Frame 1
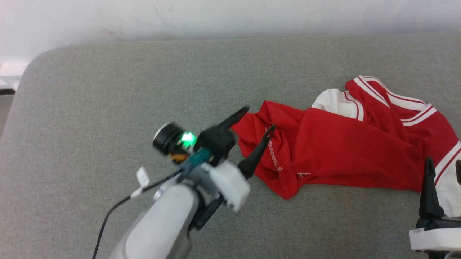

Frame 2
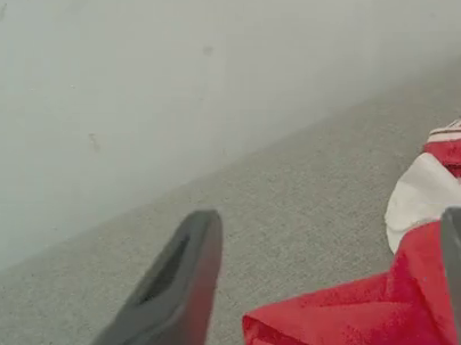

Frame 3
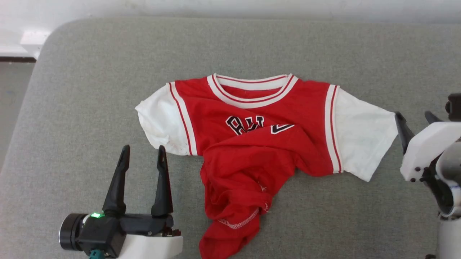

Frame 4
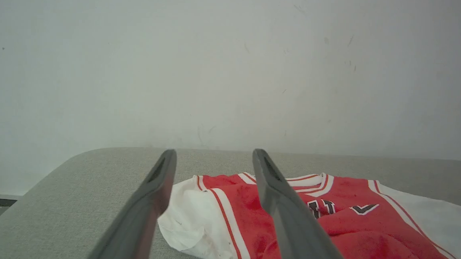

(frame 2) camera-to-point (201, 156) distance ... 23.3 in
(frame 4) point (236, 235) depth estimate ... 8.8 in
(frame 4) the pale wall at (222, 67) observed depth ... 20.4 in
